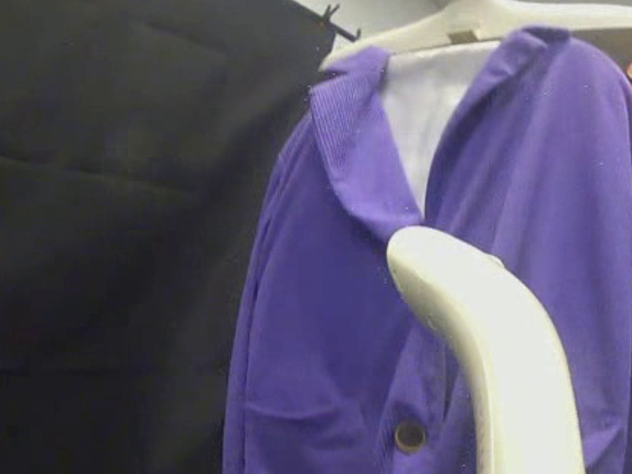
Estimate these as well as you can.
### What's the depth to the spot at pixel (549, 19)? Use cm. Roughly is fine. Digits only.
41

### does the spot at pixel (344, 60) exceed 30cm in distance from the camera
yep

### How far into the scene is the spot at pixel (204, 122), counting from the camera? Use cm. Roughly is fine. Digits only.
109

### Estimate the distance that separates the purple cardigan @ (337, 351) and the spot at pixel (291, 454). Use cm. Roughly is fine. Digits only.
11

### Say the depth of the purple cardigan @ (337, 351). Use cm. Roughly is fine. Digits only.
38

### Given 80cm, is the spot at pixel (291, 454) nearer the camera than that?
yep

